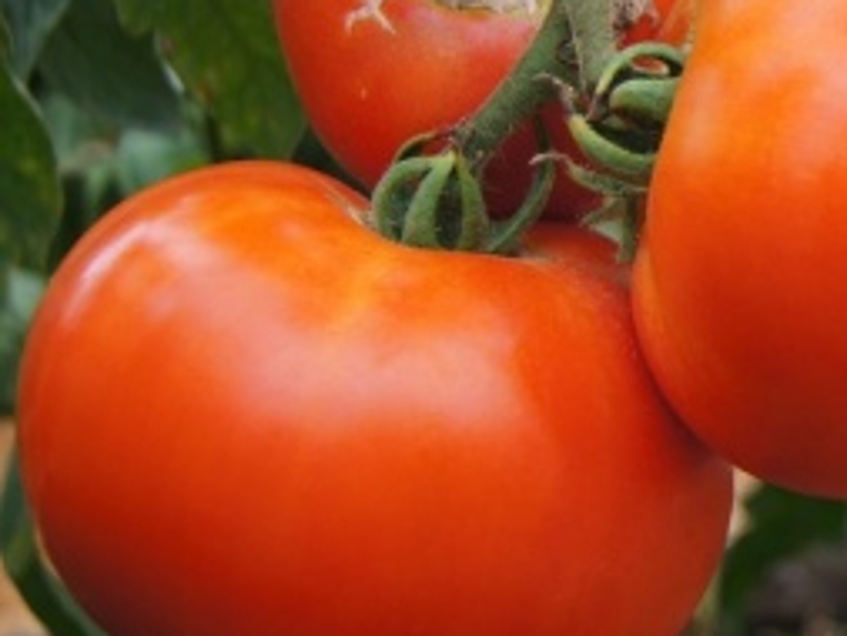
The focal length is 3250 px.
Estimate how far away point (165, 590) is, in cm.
37.8
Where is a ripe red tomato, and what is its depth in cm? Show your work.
Pixel: (359, 466)
Opposite edges: (31, 333), (694, 600)
Span in pixels = sqrt((694 - 31)**2 + (600 - 333)**2) = 715 px
Physical span ~ 8.3 cm
Depth = focal length * physical span / span in pixels = 3250 * 8.3 / 715 = 37.7 cm
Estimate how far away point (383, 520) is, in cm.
37.2
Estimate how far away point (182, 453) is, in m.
0.38
